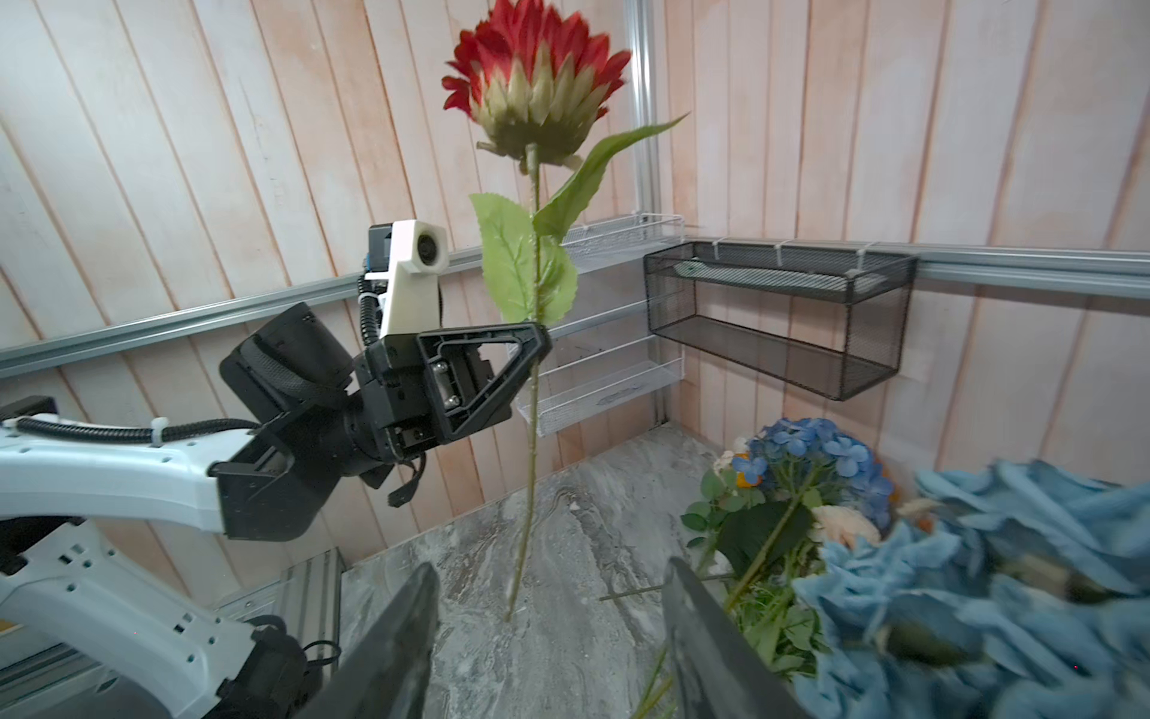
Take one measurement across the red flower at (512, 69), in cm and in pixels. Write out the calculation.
True size ≈ 7.8 cm
Edge pixels: (460, 39), (597, 119)
Apparent size = √((597 - 460)² + (119 - 39)²) = 159 px
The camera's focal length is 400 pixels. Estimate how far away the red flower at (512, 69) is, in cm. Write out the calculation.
Depth = focal length · true size / apparent size = 400 · 7.8 / 159 = 19.6 cm
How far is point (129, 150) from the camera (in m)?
0.50
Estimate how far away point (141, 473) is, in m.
0.29
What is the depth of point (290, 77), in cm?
55.3
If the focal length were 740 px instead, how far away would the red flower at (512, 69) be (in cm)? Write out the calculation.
Depth = focal length · true size / apparent size = 740 · 7.8 / 159 = 36.3 cm
